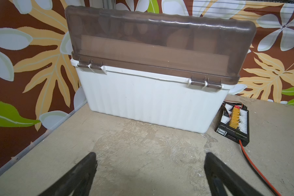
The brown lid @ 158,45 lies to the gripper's right.
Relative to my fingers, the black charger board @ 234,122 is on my right.
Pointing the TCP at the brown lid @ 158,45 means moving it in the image up.
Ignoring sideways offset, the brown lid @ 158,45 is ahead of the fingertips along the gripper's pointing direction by 0.138m.
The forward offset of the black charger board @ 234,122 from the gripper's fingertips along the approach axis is 0.160m.
